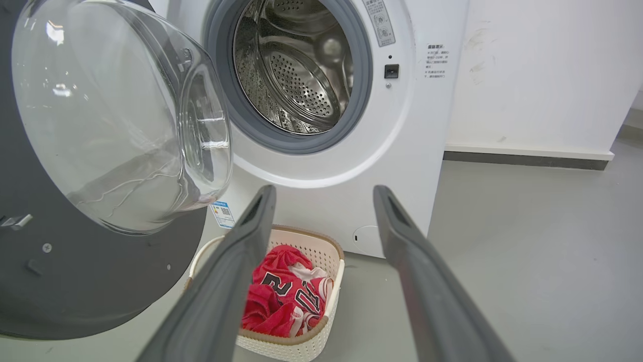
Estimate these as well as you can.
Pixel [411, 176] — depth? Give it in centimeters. 48.0cm.
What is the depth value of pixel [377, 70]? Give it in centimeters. 41.3cm.
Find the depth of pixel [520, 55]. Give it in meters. 0.781m.
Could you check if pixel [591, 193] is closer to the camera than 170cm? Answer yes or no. Yes.
